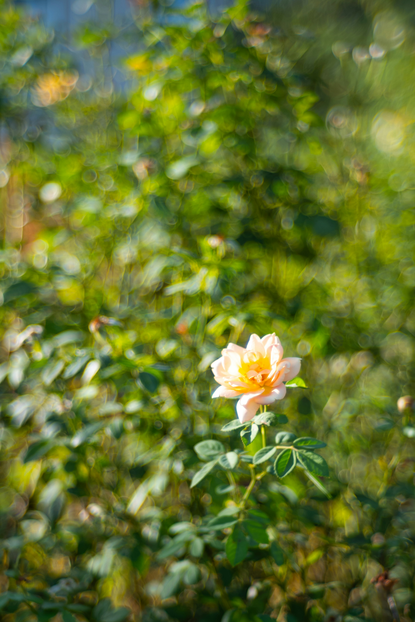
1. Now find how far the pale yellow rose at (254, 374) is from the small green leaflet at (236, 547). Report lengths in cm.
18.9
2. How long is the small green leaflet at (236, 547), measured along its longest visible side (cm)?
4.0
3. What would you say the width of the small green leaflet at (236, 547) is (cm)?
2.1
